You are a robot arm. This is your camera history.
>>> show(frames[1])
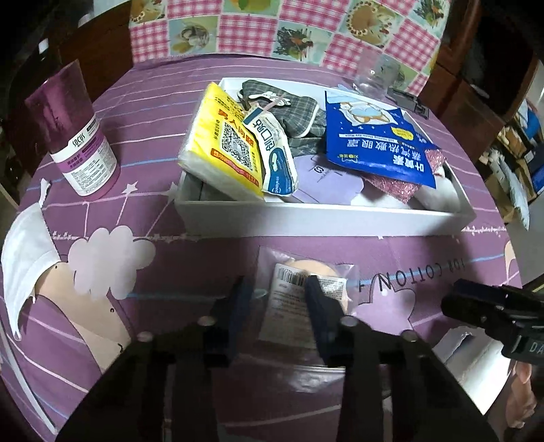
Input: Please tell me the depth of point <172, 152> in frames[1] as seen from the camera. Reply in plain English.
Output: Measured from the camera, point <172, 152> in frames[1] is 0.18 m away.
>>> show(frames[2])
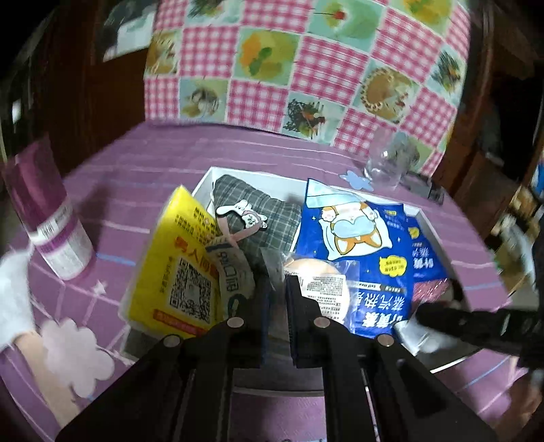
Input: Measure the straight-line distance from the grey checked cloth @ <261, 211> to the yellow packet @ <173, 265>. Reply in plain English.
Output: The real-world distance between the grey checked cloth @ <261, 211> and the yellow packet @ <173, 265> is approximately 0.08 m.
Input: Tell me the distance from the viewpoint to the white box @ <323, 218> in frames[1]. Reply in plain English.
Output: From where the picture was taken, the white box @ <323, 218> in frames[1] is about 0.13 m away.
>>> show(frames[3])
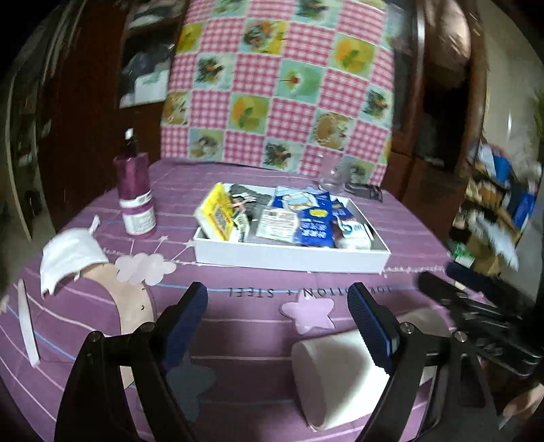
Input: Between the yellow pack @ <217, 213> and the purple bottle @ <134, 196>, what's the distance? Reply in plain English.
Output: Taking depth into account, the yellow pack @ <217, 213> and the purple bottle @ <134, 196> are 0.13 m apart.
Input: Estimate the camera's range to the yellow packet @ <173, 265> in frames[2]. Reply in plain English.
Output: The yellow packet @ <173, 265> in frames[2] lies at roughly 0.11 m from the camera.
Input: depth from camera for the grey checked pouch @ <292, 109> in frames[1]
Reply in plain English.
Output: From where the picture was taken, the grey checked pouch @ <292, 109> in frames[1] is about 0.16 m away.
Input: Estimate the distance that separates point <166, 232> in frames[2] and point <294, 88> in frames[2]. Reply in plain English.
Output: The segment joining point <166, 232> in frames[2] and point <294, 88> in frames[2] has a length of 0.38 m.
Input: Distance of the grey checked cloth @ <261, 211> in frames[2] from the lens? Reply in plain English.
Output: From the lens, the grey checked cloth @ <261, 211> in frames[2] is about 0.16 m away.
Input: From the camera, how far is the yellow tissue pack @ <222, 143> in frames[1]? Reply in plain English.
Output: The camera is separated from the yellow tissue pack @ <222, 143> in frames[1] by 0.12 m.
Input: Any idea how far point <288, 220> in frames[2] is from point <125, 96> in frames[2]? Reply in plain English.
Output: Measured in 3D, the distance from point <288, 220> in frames[2] to point <125, 96> in frames[2] is 0.60 m.
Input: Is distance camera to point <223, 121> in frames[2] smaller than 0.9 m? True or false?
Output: true
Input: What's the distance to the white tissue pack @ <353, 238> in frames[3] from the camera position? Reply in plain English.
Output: The white tissue pack @ <353, 238> in frames[3] is at a depth of 0.29 m.
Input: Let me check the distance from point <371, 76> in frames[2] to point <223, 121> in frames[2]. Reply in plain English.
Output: The Euclidean distance from point <371, 76> in frames[2] to point <223, 121> in frames[2] measures 0.33 m.
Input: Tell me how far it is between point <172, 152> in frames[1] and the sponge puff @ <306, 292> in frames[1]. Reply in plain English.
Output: The actual distance between point <172, 152> in frames[1] and the sponge puff @ <306, 292> in frames[1] is close to 0.18 m.
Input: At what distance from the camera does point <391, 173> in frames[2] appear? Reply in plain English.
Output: From where the picture was taken, point <391, 173> in frames[2] is about 0.32 m away.
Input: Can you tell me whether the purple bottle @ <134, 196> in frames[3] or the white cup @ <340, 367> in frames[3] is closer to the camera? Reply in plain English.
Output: Checking the purple bottle @ <134, 196> in frames[3] against the white cup @ <340, 367> in frames[3], the one with less depth is the white cup.
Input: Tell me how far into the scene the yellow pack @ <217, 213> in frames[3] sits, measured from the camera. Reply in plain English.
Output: The depth at the yellow pack @ <217, 213> in frames[3] is 0.28 m.
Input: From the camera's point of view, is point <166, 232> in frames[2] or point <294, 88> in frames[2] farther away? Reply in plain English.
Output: Of point <294, 88> in frames[2] and point <166, 232> in frames[2], the one farther from the camera is point <294, 88> in frames[2].
